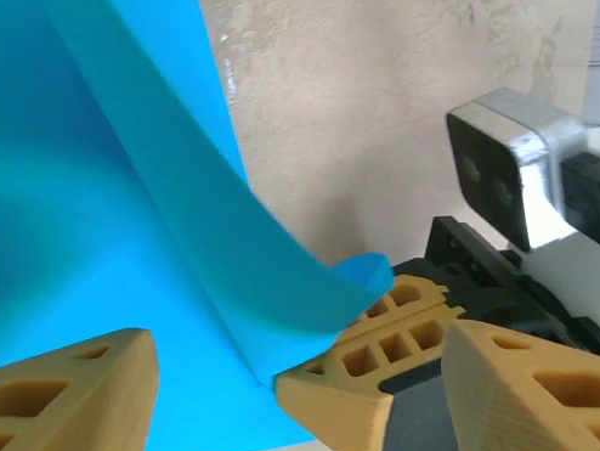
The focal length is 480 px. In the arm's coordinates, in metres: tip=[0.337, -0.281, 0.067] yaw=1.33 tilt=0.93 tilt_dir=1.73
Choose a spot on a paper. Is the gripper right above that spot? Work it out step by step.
Paper: at (41, 198)
Spot straight below the gripper: (152, 283)
Offset right in the picture ~ -0.026 m
Offset up in the picture ~ 0.026 m
Picture right, in the arm's axes = (cos(yaw), sin(yaw)) = (cos(1.33), sin(1.33)) = (0.238, 0.971)
Picture up, in the arm's axes = (-sin(yaw), cos(yaw)) = (-0.971, 0.238)
Move = offset right * picture right + offset up * picture up = -0.026 * (0.238, 0.971) + 0.026 * (-0.971, 0.238) = (-0.031, -0.019) m
Goal = tip + move = (0.337, -0.281) + (-0.031, -0.019) = (0.306, -0.300) m
Length of the move = sqrt((-0.031)**2 + (-0.019)**2) = 0.036 m
Lined up (within 0.02 m)? 0.036 >= 0.02, so no
